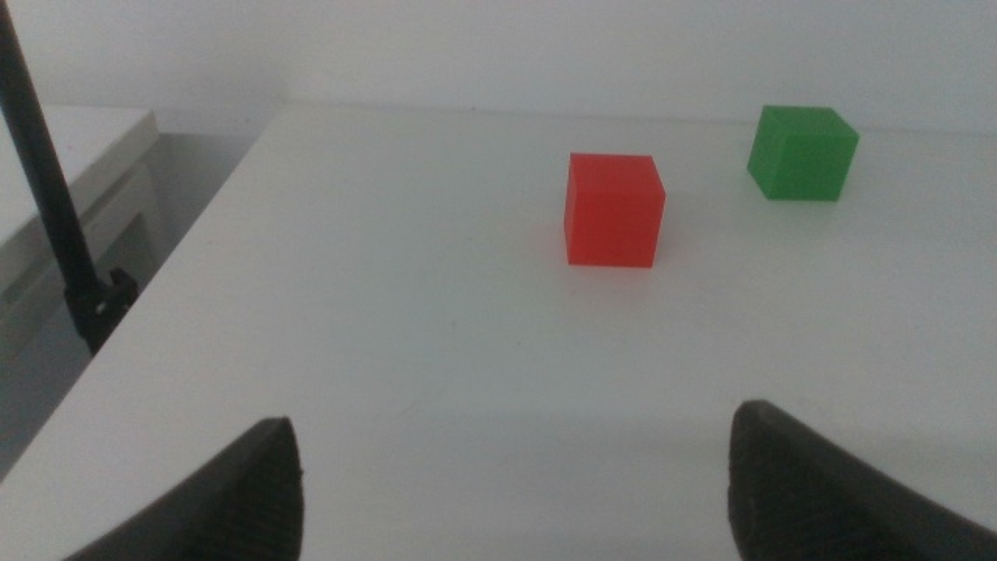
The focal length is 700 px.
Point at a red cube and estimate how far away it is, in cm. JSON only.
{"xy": [614, 211], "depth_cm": 40.4}
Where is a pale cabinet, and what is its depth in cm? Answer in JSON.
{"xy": [84, 158], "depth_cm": 54.0}
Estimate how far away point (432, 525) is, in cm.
27.2
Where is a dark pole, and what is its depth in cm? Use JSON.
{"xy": [47, 195], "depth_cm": 43.6}
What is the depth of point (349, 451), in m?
0.302
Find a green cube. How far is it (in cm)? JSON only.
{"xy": [801, 153], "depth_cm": 48.4}
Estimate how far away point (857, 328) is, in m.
0.383
